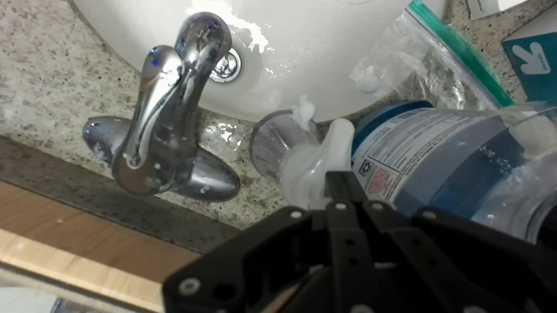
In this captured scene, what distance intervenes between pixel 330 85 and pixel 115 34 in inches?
8.66

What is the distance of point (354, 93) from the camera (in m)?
0.349

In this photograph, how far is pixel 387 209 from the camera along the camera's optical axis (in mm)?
127

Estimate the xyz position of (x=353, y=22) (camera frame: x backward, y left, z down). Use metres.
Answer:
(-0.331, -0.075, -0.139)

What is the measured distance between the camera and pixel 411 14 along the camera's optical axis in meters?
0.333

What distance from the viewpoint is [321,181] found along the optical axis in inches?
6.95

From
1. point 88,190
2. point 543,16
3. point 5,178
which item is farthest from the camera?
point 543,16

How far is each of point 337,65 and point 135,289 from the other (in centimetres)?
27.4

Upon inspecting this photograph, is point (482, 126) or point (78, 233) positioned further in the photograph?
point (78, 233)

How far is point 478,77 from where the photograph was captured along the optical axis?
348 millimetres

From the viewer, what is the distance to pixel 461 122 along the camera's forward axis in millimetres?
202

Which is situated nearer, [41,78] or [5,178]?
[5,178]

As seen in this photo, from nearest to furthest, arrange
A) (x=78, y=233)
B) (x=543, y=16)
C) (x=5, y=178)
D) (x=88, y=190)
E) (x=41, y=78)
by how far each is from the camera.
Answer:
(x=78, y=233)
(x=5, y=178)
(x=88, y=190)
(x=41, y=78)
(x=543, y=16)

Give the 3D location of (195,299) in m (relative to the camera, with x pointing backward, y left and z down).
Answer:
(-0.082, 0.022, 0.036)

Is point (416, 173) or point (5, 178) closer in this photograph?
point (416, 173)

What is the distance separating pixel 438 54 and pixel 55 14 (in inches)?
14.91

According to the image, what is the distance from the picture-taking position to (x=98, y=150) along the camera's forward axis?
30.6 cm

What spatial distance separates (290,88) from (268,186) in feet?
0.352

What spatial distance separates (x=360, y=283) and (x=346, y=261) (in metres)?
0.011

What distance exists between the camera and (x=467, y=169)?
0.528ft

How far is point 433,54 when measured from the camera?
0.341 meters

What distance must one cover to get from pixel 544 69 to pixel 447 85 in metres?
0.085

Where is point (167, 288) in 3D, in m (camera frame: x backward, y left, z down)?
(-0.083, 0.029, 0.034)
